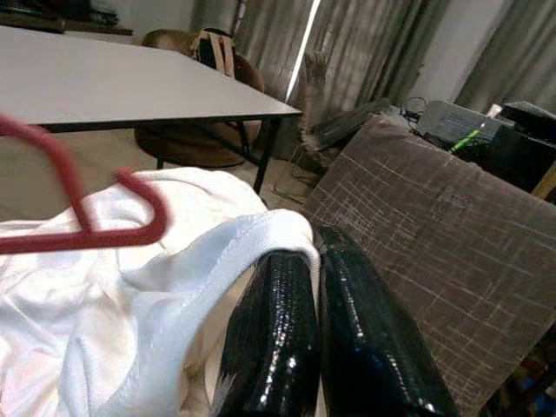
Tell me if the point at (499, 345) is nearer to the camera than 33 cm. No
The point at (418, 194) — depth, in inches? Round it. 20 in or so.
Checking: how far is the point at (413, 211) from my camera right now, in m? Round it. That's 0.51 m.
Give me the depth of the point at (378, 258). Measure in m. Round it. Approximately 0.53 m.
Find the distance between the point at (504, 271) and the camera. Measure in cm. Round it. Its depth is about 42 cm.
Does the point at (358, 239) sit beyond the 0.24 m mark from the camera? Yes
